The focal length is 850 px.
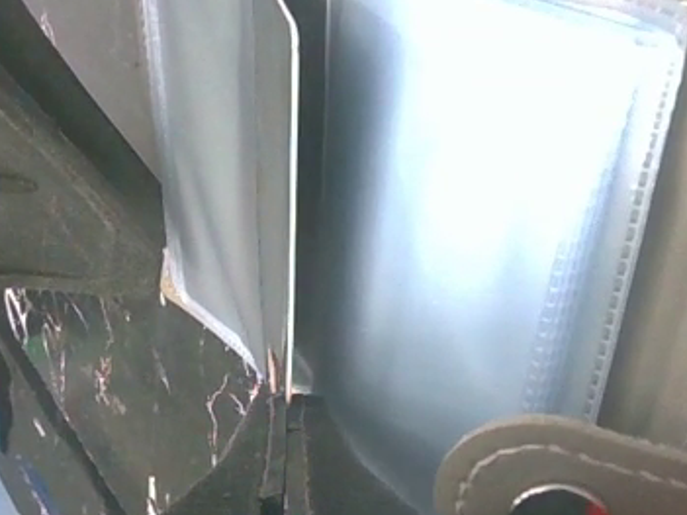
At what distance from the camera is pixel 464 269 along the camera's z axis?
12.2 cm

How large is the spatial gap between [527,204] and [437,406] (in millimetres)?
38

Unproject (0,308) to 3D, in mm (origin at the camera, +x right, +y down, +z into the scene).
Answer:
(-168, 25, 406)

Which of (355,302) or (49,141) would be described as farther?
(49,141)

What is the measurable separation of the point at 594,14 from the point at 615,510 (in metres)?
0.054

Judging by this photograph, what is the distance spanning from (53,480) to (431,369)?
33.7 cm

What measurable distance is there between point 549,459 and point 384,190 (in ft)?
0.186

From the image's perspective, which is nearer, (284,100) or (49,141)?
(284,100)

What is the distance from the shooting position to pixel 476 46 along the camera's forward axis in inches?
4.39

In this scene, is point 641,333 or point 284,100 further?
point 284,100

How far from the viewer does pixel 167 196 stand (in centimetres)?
20.2

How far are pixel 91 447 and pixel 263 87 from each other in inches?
9.48

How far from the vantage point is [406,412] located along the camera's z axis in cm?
13.9

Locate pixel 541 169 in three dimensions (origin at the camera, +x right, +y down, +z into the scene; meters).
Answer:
(0.024, -0.011, 0.107)

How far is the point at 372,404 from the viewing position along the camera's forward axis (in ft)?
0.475

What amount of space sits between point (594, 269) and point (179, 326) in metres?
0.159

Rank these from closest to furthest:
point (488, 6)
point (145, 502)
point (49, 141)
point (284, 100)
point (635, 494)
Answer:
point (635, 494) < point (488, 6) < point (284, 100) < point (49, 141) < point (145, 502)

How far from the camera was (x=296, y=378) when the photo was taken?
0.162 meters

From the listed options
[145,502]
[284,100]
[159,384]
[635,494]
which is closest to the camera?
[635,494]

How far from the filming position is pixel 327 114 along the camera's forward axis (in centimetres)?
14.1

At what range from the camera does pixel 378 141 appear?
0.433ft

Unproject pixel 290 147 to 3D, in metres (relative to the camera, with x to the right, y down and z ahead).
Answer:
(-0.009, -0.018, 0.140)

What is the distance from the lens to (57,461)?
0.398 m
